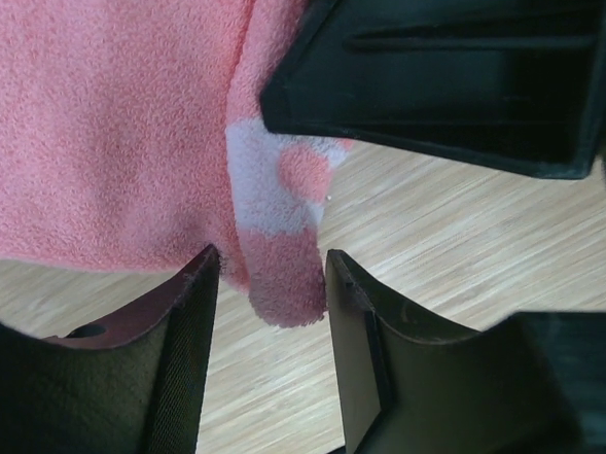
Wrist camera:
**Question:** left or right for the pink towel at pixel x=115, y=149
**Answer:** Pretty sure it's left.

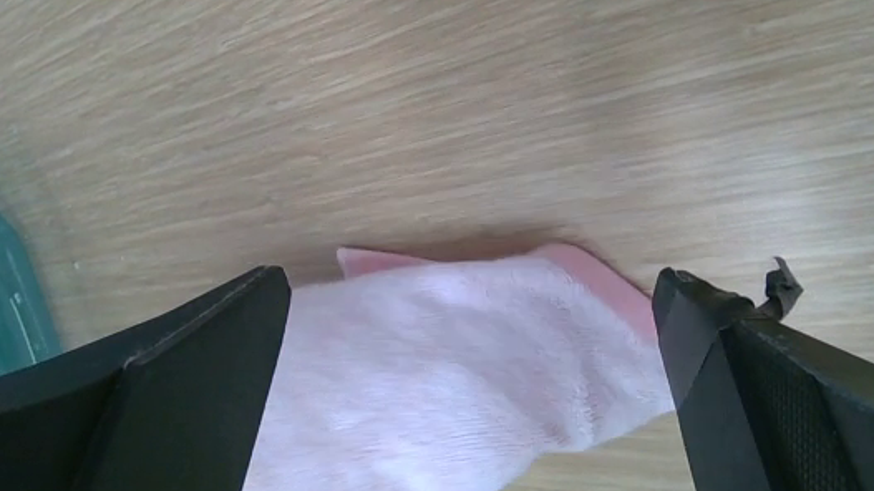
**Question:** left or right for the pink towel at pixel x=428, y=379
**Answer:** Pretty sure it's left.

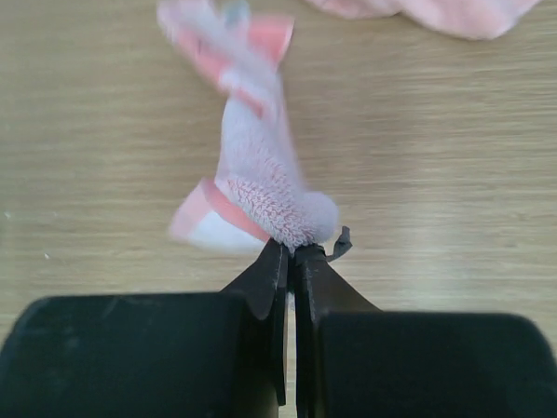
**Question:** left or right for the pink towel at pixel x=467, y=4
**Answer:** Pretty sure it's right.

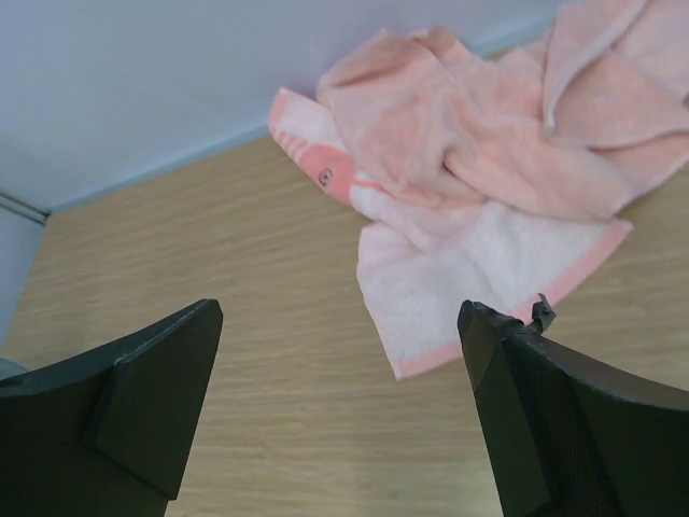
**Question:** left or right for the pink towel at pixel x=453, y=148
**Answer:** Pretty sure it's right.

